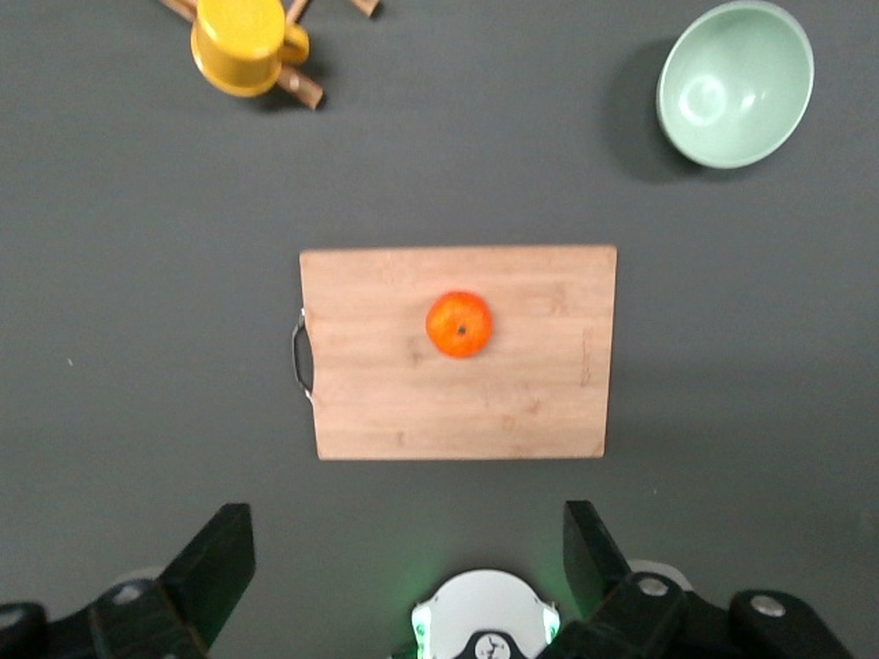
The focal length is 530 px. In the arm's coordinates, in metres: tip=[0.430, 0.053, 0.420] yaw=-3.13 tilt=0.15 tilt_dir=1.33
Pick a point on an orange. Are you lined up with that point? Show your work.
Orange: at (459, 316)
Where the gripper would land: (446, 314)
Offset right in the image ≈ 0.012 m
Offset up in the image ≈ -0.002 m
Image right, in the arm's axes = (cos(yaw), sin(yaw)) = (cos(-3.13), sin(-3.13)) = (-1.000, -0.012)
Image up, in the arm's axes = (-sin(yaw), cos(yaw)) = (0.012, -1.000)
Move = offset right × image right + offset up × image up = 0.012 × (-1.000, -0.012) + (-0.002) × (0.012, -1.000) = (-0.012, 0.002) m
Target = tip + move = (0.430, 0.053) + (-0.012, 0.002) = (0.418, 0.055) m
Distance to move = √((-0.012)² + 0.002²) = 0.012 m
Lined up (within 0.02 m)? 0.012 < 0.02, so yes
